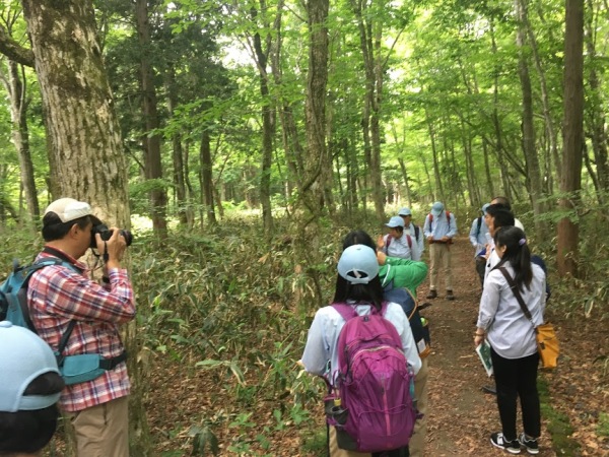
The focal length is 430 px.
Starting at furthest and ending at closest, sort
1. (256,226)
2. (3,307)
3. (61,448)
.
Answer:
(256,226) → (61,448) → (3,307)

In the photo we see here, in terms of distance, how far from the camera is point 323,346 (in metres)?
2.65

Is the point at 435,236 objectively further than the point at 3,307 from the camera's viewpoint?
Yes

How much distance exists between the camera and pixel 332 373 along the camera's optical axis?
8.45 feet

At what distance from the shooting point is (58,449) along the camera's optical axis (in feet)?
14.7

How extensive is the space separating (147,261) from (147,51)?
8090 mm

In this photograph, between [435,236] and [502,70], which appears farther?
[502,70]

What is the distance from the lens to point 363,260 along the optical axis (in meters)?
2.55

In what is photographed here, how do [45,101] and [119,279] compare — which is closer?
[119,279]

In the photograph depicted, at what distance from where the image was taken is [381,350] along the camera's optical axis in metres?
2.39

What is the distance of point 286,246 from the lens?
739 centimetres

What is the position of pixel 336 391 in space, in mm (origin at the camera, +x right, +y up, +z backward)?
(191, -972, -2578)

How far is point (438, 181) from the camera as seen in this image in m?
21.4

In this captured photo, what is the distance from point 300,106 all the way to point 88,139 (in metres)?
10.0

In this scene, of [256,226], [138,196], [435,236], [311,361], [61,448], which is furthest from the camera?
[256,226]

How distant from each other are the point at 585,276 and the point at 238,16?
834cm

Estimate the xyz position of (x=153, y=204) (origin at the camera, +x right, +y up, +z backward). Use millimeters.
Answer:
(-3688, 584, -10570)

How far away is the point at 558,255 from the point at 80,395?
8.11 m

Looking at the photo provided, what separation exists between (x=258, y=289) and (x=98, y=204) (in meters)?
3.75

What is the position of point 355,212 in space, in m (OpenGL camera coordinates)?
(2.26, 0.69, -19.05)

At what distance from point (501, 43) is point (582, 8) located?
8.75 metres

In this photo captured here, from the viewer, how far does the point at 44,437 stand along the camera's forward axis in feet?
4.06

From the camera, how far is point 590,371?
17.9 ft
